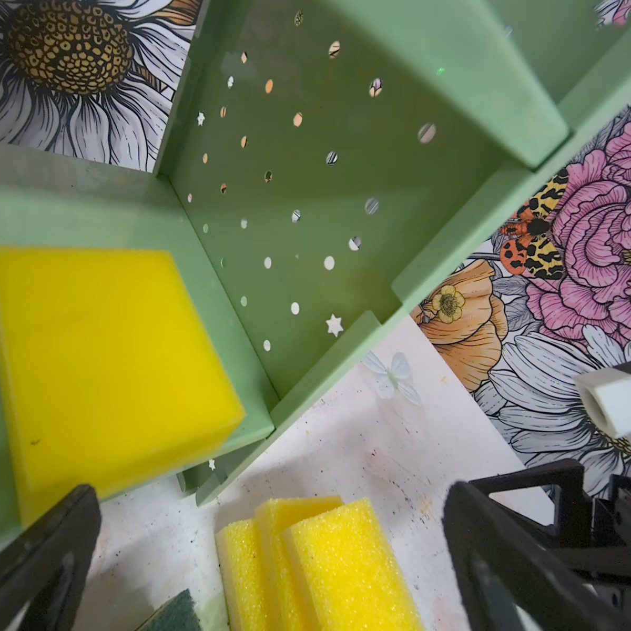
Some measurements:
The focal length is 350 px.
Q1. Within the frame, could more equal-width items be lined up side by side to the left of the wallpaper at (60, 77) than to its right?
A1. no

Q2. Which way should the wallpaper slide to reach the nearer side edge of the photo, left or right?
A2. left

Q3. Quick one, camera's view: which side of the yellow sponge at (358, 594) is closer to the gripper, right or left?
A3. left

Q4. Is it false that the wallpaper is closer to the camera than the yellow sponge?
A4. yes

